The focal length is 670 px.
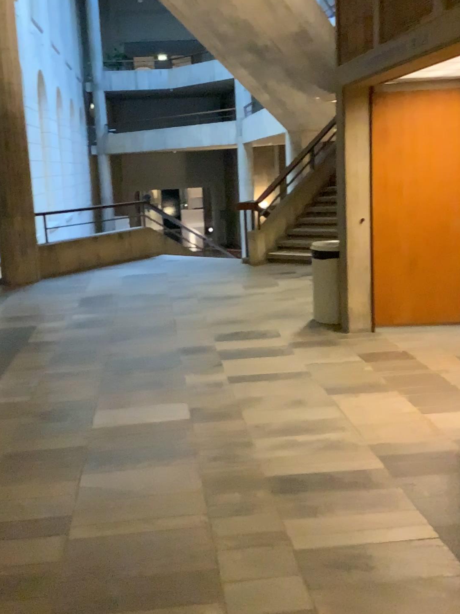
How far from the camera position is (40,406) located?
14.4 feet

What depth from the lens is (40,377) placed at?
16.3 ft

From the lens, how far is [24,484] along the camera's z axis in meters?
3.32

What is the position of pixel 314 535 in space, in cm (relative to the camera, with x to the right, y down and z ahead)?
(34, 93, 282)

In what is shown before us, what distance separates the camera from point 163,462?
3.52 m

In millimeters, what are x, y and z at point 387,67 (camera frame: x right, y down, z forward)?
(1052, -1595, 4441)

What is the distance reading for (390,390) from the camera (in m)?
4.47

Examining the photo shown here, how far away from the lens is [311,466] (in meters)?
3.44

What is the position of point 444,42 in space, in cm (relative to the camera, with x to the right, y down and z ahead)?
(116, -143, 360)

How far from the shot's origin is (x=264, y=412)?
416 centimetres

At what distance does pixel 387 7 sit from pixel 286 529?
377 cm

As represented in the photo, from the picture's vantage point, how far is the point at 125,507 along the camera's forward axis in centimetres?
308

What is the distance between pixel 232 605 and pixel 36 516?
1058mm

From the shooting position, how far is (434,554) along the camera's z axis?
2.67 metres
